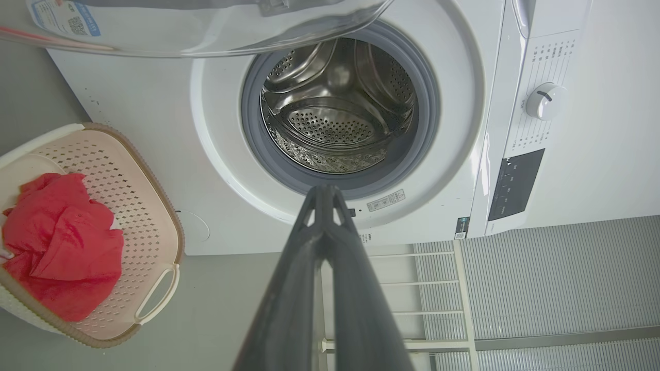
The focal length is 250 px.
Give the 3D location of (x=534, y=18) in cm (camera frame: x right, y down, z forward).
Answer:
(28.3, -21.9, 32.8)

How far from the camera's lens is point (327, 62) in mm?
739

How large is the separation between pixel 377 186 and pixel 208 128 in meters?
0.34

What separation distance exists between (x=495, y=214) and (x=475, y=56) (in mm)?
333

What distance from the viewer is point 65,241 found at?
352 millimetres

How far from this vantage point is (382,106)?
2.591 feet

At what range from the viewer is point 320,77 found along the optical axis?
0.77 m

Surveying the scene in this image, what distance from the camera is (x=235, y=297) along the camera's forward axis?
93.1cm

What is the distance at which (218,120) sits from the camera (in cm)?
46.1

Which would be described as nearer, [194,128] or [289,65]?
[194,128]

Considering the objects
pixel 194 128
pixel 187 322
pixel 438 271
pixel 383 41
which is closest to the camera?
pixel 383 41

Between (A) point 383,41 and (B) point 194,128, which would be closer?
(A) point 383,41

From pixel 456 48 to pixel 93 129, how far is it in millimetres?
540

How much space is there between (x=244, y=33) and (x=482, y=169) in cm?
46.5

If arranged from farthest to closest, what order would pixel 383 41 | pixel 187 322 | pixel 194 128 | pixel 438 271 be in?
pixel 438 271 → pixel 187 322 → pixel 194 128 → pixel 383 41

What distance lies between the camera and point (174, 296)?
0.66m

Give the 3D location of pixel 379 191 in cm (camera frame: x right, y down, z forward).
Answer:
(10.9, 2.8, 52.9)

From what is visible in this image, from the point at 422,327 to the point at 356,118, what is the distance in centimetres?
168.5

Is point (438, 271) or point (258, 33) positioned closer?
point (258, 33)

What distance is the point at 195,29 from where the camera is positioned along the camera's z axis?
0.36 meters

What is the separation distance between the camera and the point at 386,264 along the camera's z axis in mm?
1918

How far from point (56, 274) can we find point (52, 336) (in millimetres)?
147

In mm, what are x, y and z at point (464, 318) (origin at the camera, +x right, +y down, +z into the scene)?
(948, 971, 1719)
